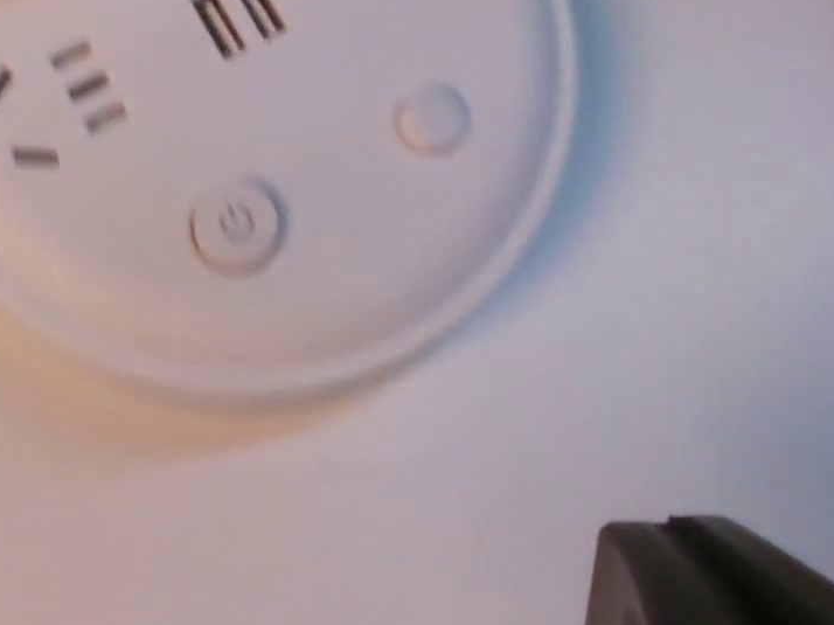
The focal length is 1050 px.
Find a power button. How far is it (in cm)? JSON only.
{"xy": [236, 214], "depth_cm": 18.7}
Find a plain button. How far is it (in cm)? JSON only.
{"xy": [433, 118], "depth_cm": 19.6}
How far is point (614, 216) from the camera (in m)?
0.23
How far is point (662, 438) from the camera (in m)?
0.22
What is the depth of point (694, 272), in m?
0.23
